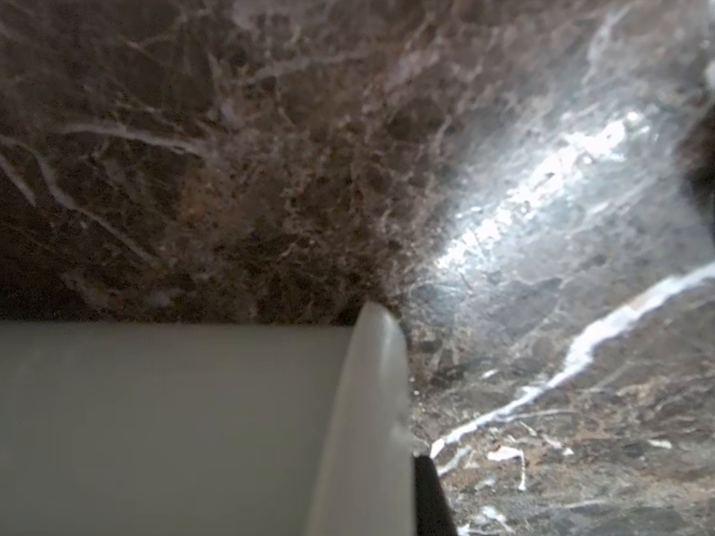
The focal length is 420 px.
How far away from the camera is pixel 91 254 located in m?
0.13

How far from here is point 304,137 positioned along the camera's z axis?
0.09 m

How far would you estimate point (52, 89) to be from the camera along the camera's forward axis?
0.320 ft

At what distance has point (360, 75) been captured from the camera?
81 millimetres

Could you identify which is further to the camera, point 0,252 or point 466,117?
point 0,252

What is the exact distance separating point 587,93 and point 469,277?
0.160 feet

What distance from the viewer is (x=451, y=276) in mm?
109

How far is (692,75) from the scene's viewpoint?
68 mm

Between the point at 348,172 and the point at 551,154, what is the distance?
4.4 centimetres

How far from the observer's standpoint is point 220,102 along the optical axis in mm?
91

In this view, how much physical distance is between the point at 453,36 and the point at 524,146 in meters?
0.03

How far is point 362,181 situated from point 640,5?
5.9 centimetres

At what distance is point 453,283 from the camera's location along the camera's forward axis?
0.11m

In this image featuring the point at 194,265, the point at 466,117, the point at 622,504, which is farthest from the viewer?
the point at 622,504

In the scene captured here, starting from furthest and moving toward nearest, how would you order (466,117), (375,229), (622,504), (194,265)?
1. (622,504)
2. (194,265)
3. (375,229)
4. (466,117)

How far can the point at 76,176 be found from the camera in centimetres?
11.3

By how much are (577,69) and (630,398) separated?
3.94 inches

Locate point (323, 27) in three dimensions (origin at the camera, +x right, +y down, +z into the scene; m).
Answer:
(-0.006, -0.042, 0.076)

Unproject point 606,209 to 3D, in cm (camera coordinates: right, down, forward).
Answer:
(5.5, -1.2, 8.7)

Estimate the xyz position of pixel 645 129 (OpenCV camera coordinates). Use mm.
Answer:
(55, -25, 75)

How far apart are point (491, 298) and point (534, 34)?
62 mm

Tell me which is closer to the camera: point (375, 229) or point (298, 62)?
point (298, 62)

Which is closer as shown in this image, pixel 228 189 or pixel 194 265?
pixel 228 189
